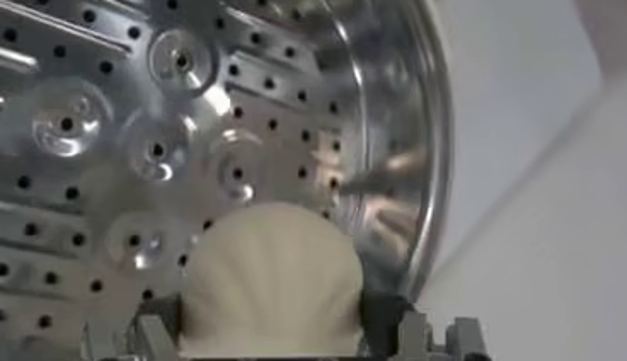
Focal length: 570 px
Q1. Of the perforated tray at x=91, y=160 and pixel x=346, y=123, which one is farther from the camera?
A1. pixel x=346, y=123

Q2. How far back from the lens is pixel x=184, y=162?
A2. 31.5 cm

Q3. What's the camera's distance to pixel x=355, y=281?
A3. 23.5 cm

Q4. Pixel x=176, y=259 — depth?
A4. 31.6 cm

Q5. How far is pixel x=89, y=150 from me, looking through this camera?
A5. 28.7 cm

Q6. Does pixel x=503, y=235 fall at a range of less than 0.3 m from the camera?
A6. nope

